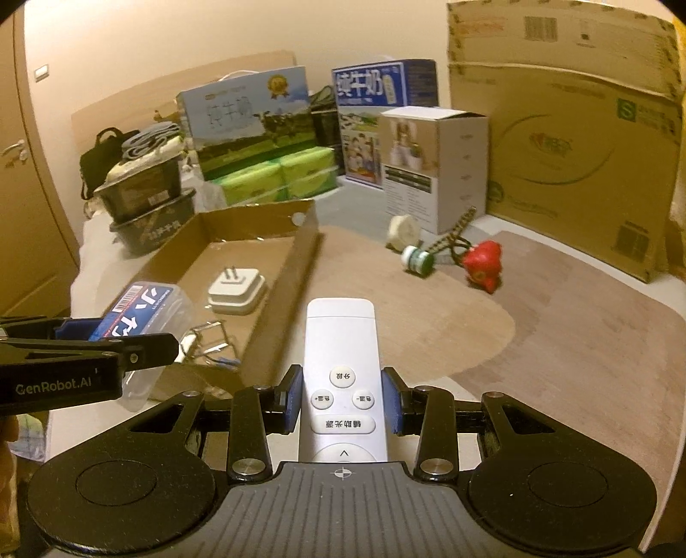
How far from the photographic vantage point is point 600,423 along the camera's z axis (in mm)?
198

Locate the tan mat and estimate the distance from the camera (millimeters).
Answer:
(558, 326), 296 millimeters

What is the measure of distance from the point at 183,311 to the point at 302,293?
21.5 centimetres

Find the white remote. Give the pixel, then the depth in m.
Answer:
(341, 356), 0.142 m

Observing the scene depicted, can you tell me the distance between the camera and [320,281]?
1.362 ft

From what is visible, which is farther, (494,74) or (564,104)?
(494,74)

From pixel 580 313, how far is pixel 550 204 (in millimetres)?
204

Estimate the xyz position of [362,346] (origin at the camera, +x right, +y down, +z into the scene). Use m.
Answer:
(0.009, 0.023, 0.147)

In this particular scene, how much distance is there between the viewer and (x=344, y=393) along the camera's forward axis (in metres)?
0.13

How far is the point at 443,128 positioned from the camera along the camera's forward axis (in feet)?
1.27

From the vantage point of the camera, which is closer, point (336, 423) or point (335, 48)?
point (336, 423)

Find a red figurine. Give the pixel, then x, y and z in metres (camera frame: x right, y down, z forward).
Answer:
(485,262), at (0.165, -0.039, 0.347)

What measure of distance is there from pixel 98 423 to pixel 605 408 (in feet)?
1.68

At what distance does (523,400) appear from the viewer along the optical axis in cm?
23.8

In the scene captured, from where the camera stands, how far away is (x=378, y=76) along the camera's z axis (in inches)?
19.61

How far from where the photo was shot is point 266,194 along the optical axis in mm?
604

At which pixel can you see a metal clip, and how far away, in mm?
[210, 344], 341 mm

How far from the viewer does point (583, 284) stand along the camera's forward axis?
34.1cm

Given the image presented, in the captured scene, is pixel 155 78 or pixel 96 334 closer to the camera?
pixel 96 334

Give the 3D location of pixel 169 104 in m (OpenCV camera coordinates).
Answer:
(-0.836, -0.919, 1.172)

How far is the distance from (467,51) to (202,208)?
25.56 inches

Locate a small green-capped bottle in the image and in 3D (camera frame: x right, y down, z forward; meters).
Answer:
(416, 260), at (0.091, -0.044, 0.389)

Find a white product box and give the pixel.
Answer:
(433, 168)
